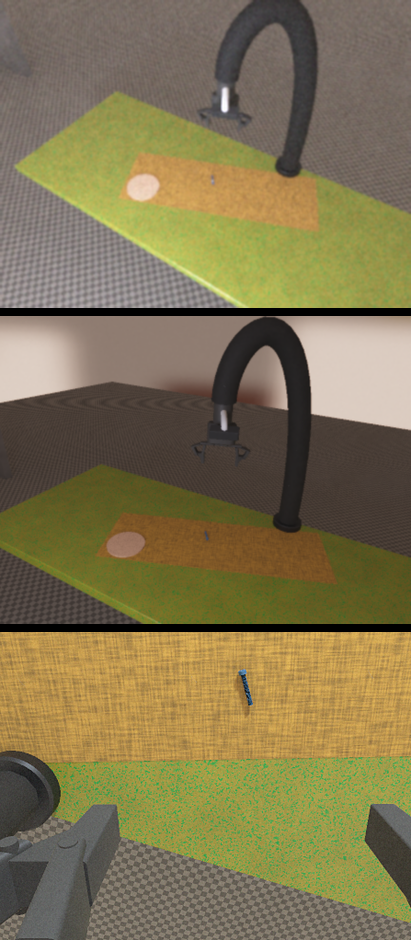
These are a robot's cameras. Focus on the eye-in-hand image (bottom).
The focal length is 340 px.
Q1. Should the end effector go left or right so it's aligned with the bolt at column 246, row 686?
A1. right

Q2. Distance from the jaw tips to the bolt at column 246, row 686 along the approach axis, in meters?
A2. about 0.234 m

